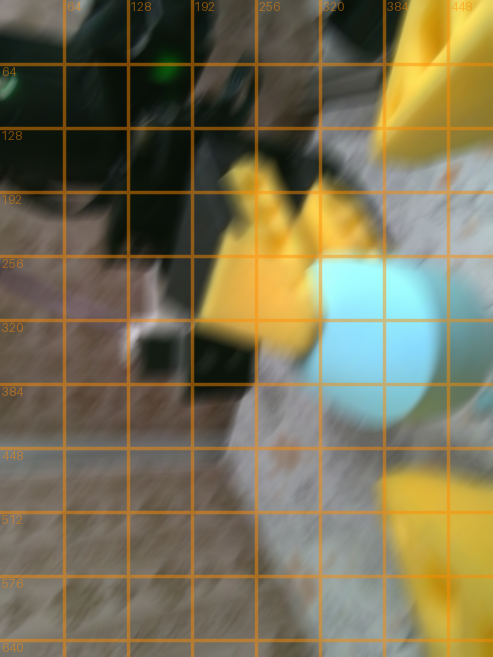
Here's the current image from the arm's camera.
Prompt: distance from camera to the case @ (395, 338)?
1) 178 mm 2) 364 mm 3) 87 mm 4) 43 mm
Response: 3

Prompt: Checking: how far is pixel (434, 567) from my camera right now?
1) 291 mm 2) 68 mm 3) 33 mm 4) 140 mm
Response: 2

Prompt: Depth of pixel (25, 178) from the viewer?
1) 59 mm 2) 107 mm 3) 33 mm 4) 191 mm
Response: 4

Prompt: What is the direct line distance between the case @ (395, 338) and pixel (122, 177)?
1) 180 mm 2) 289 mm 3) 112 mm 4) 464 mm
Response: 3

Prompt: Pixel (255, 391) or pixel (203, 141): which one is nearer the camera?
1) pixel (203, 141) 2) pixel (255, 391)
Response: 1

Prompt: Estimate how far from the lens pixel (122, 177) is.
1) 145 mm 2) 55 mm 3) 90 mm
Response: 1

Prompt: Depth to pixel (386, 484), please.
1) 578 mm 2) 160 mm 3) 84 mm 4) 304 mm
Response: 3

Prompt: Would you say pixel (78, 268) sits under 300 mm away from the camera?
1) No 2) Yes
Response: 1

